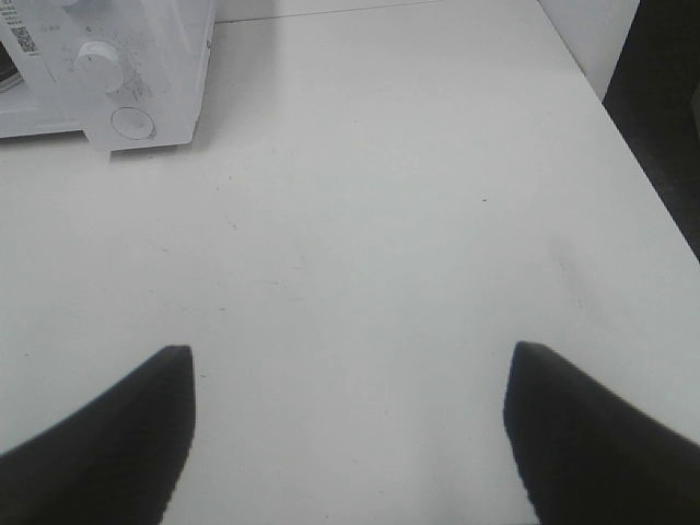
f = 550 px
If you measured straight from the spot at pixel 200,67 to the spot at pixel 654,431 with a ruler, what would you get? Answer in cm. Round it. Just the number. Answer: 56
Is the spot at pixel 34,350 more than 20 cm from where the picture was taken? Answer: Yes
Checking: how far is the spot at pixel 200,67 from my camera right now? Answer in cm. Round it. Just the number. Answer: 57
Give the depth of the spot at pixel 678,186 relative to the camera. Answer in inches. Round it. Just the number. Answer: 57
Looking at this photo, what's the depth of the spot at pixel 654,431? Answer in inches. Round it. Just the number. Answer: 3
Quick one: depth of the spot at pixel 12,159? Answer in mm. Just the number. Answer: 542
